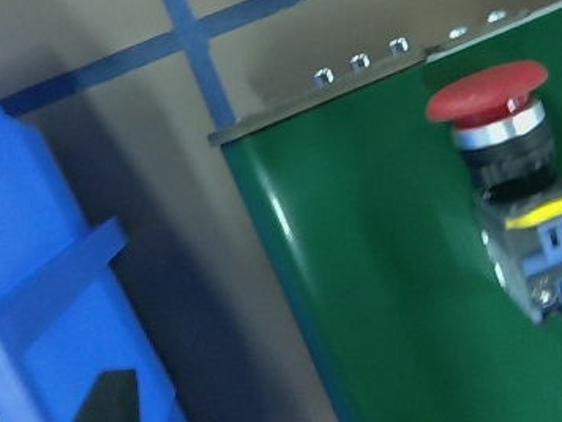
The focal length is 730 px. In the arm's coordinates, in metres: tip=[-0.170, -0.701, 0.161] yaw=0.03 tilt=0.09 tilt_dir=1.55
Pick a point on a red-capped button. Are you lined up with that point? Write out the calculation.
Red-capped button: at (493, 94)
Spot straight below the gripper: (336, 278)
Offset right in the image ≈ 0.051 m
Offset up in the image ≈ 0.064 m
Image right, in the arm's axes = (cos(yaw), sin(yaw)) = (cos(0.03), sin(0.03)) = (1.000, 0.030)
Image up, in the arm's axes = (-sin(yaw), cos(yaw)) = (-0.030, 1.000)
Move = offset right · image right + offset up · image up = 0.051 · (1.000, 0.030) + 0.064 · (-0.030, 1.000) = (0.049, 0.066) m
Goal = tip + move = (-0.170, -0.701) + (0.049, 0.066) = (-0.121, -0.635) m
Distance to move = √(0.049² + 0.066²) = 0.082 m
Lined up (within 0.02 m)? 0.082 ≥ 0.02, so no
